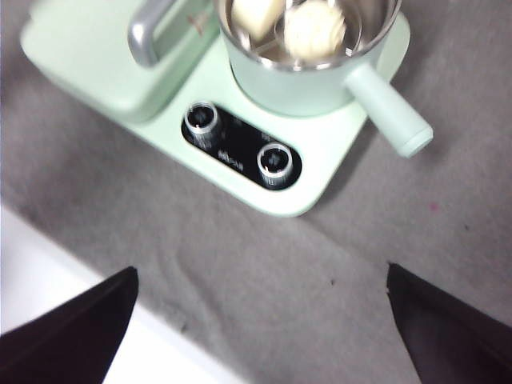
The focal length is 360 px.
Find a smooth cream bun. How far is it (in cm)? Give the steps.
Position in the image: (256, 14)
Edges: (234, 20), (277, 20)
Span in pixels = 277 - 234 = 43 px
True span ≈ 4.0 cm
Depth = focal length · true span / span in pixels = 360 · 4.0 / 43 = 33.5 cm
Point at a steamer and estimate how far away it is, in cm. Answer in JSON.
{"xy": [320, 84], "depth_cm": 30.4}
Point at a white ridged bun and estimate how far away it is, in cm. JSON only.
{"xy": [315, 27], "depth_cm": 31.9}
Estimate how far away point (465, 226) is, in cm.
37.8
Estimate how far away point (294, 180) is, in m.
0.35
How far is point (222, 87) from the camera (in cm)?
38.3
